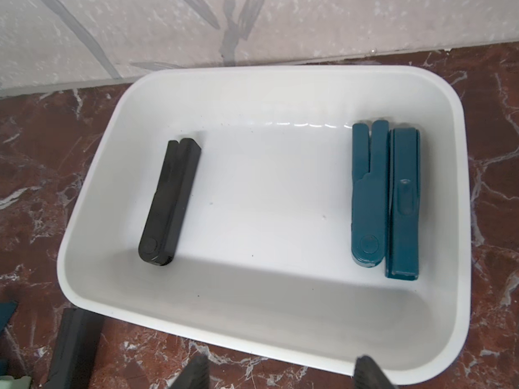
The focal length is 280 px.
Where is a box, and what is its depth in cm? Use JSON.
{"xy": [267, 205], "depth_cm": 32.1}
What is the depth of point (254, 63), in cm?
42.6
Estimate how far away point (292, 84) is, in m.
0.302
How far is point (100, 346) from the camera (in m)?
0.308
